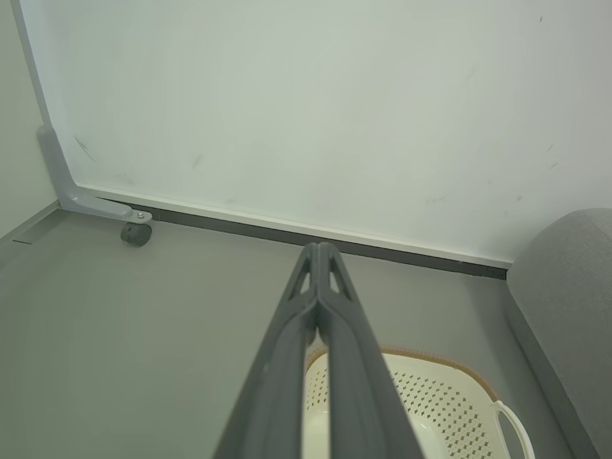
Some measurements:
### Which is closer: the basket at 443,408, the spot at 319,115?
The basket at 443,408

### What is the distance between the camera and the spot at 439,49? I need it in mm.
554 mm

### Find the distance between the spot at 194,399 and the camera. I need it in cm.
48.8 cm

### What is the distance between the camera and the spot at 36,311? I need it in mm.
560 mm

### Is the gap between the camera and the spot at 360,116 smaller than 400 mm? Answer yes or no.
No

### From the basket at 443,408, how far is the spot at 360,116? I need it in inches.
22.2 in

